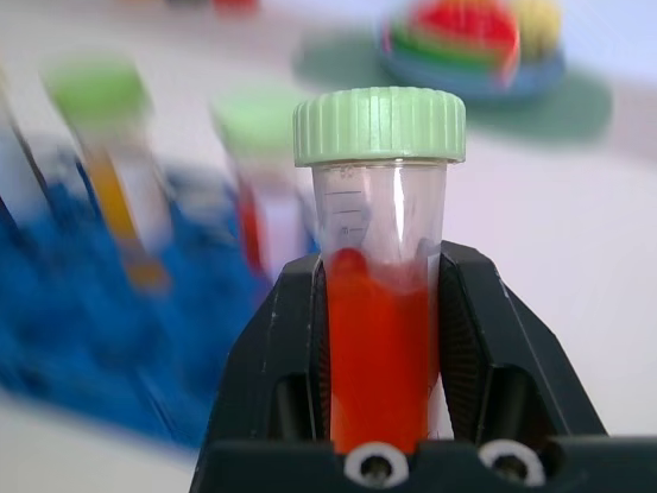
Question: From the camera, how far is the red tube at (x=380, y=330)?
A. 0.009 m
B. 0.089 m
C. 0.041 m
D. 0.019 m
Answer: B

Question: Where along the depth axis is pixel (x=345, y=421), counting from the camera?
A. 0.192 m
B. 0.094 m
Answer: B

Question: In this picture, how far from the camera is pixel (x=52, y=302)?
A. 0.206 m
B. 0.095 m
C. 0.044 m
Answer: A

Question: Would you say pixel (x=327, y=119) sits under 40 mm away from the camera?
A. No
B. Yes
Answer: A

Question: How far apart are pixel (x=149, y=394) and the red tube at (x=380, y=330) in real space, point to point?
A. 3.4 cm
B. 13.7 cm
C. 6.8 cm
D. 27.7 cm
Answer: B

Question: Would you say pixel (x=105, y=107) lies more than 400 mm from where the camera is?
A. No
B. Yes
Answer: A

